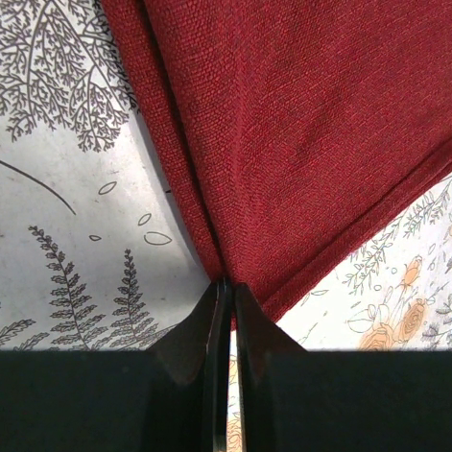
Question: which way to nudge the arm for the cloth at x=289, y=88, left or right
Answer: right

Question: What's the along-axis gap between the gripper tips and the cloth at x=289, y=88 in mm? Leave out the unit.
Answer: 47

